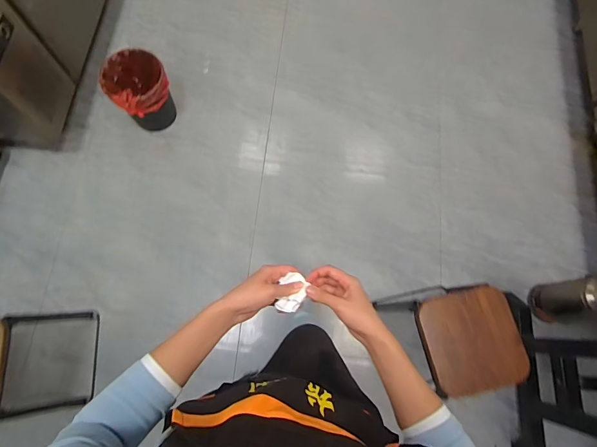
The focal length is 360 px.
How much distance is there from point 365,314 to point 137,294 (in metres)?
1.250

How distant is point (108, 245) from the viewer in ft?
4.870

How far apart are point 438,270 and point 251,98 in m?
1.118

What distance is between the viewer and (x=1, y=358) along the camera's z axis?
1.003m

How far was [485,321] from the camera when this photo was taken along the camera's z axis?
1.016 metres

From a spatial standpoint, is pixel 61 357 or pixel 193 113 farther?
pixel 193 113

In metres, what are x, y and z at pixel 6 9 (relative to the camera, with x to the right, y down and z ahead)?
(-0.881, -0.647, 1.100)

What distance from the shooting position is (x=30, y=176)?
5.172 ft

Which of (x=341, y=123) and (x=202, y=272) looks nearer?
(x=202, y=272)

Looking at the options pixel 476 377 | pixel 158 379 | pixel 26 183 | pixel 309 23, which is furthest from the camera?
pixel 309 23

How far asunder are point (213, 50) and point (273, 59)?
29.5 cm

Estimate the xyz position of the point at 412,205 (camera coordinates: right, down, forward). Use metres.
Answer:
(0.496, -0.080, 1.589)

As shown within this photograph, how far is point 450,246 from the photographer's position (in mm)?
1530

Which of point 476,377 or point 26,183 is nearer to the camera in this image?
point 476,377

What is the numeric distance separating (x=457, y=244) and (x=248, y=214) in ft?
2.906

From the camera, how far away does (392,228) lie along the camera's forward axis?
1579mm

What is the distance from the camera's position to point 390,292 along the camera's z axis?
5.104 ft

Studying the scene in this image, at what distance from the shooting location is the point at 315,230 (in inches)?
62.91

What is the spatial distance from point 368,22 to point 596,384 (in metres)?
1.848

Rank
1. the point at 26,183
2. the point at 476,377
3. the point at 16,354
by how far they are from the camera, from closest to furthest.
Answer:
the point at 476,377
the point at 16,354
the point at 26,183

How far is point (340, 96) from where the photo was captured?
1.751m

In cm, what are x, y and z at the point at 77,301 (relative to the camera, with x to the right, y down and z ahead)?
(-85.6, 30.3, 140.8)

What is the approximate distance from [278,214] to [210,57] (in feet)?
2.814
